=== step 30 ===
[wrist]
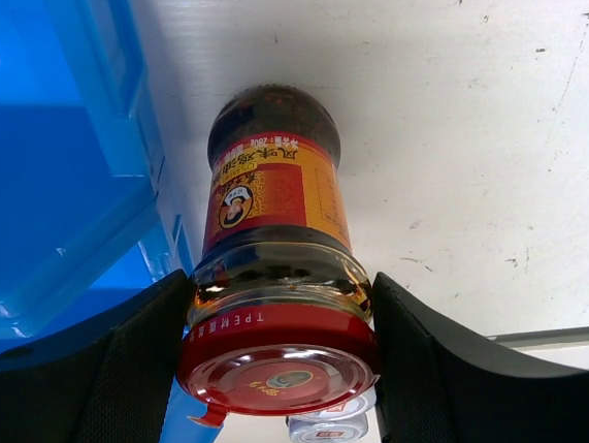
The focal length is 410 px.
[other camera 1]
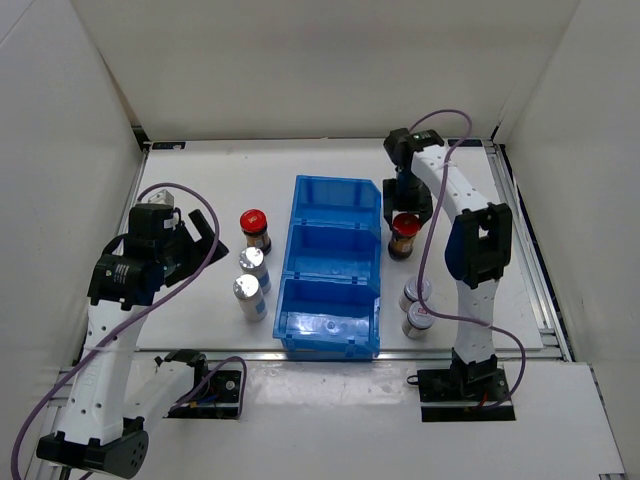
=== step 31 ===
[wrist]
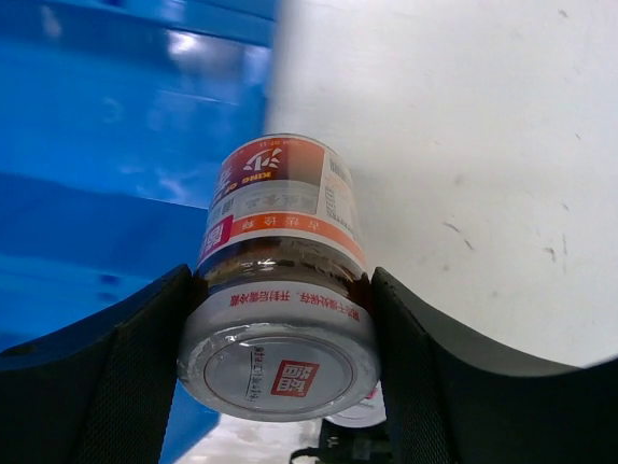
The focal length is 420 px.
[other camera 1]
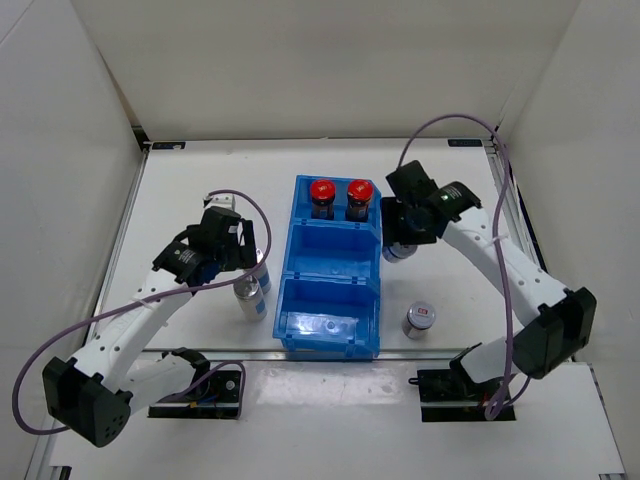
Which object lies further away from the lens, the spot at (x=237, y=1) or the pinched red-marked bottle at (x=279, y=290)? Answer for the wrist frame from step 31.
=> the spot at (x=237, y=1)
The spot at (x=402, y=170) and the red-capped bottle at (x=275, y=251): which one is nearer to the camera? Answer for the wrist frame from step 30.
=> the red-capped bottle at (x=275, y=251)
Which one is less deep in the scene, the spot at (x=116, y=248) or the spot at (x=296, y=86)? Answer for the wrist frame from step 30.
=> the spot at (x=116, y=248)
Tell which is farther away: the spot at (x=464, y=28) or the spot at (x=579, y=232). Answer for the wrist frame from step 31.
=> the spot at (x=579, y=232)
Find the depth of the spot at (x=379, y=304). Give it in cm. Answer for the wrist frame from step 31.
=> 12.7 cm
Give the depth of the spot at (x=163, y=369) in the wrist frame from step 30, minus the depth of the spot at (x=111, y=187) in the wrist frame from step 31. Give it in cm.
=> -20.7 cm
